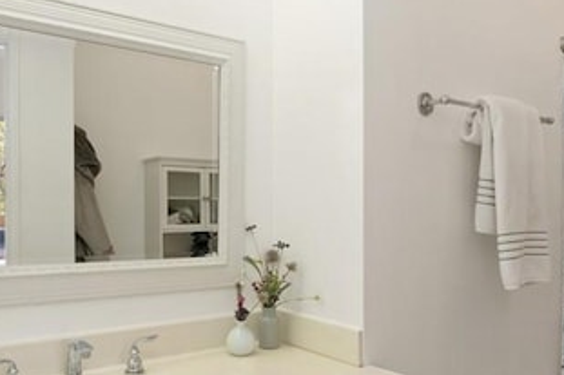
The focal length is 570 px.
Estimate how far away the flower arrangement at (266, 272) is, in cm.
188.6
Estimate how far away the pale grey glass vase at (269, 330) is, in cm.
180.4
